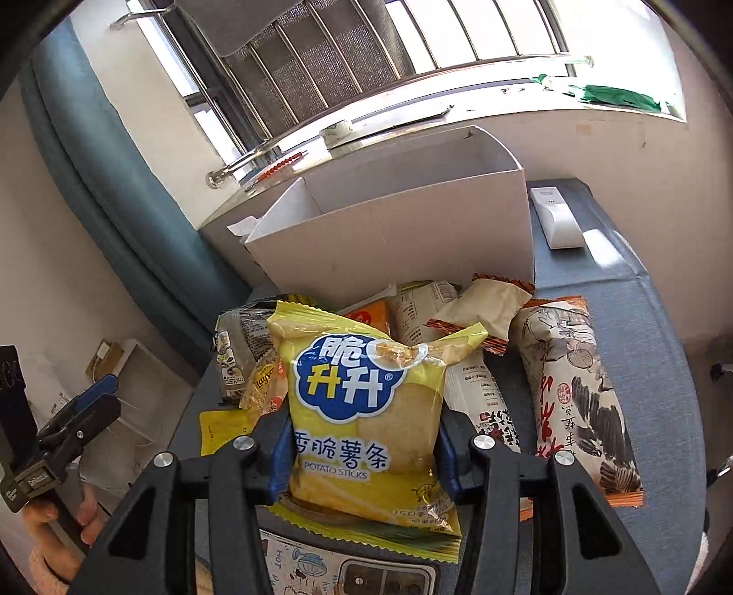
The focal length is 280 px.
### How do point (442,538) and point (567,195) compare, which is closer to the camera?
Point (442,538).

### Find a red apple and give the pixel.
Not visible.

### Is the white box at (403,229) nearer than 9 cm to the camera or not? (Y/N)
N.

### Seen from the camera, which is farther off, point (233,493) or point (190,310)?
Point (190,310).

